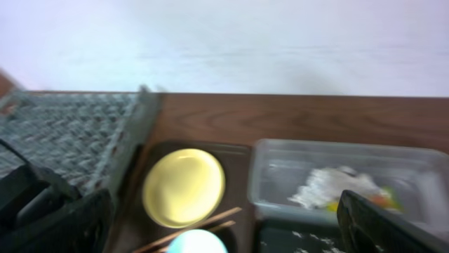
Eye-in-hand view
Would the robot find the round yellow plate at pixel (184,180) narrow enough for its fingers, which open to 9 centimetres?
a) Yes b) No
b
what move in the camera's directions, left/right, up/down and forward/back, gets the wooden chopstick at pixel (236,209) to where the round yellow plate at pixel (184,180) is?
a) right: 12 centimetres / down: 5 centimetres / forward: 6 centimetres b) left: 12 centimetres / down: 5 centimetres / forward: 6 centimetres c) left: 12 centimetres / up: 5 centimetres / forward: 6 centimetres d) right: 12 centimetres / up: 5 centimetres / forward: 6 centimetres
c
